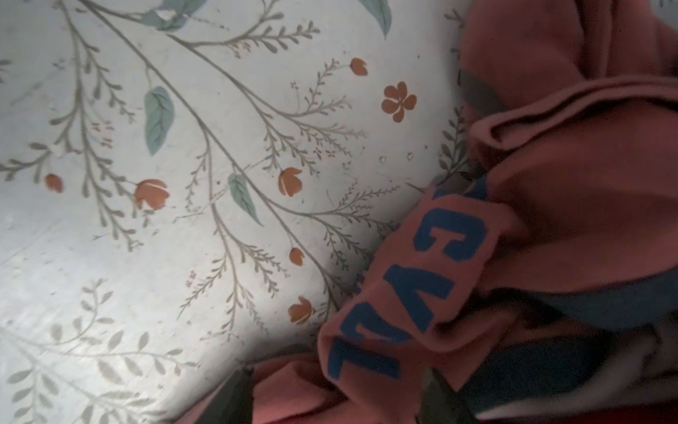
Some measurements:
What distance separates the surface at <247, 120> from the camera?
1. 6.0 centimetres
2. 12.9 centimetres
2. 12.9 centimetres
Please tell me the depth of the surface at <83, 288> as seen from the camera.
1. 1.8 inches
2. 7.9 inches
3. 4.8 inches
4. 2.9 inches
3. 4.8 inches
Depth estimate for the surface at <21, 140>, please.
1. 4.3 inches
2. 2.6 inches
1. 4.3 inches
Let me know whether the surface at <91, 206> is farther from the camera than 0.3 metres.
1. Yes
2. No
2. No
